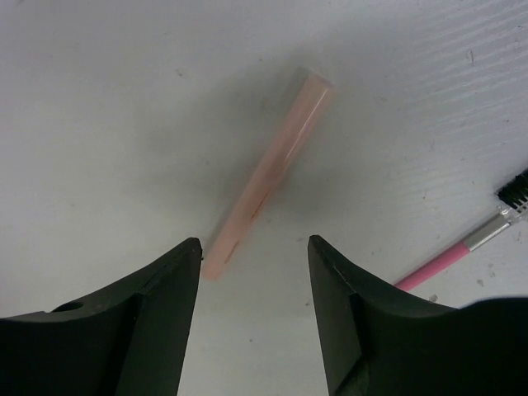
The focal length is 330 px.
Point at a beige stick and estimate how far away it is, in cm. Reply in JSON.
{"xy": [316, 94], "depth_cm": 13.8}
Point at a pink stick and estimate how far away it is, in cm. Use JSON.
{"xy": [459, 251], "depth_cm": 15.5}
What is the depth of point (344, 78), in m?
0.13
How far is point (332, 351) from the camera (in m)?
0.10
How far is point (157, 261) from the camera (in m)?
0.11
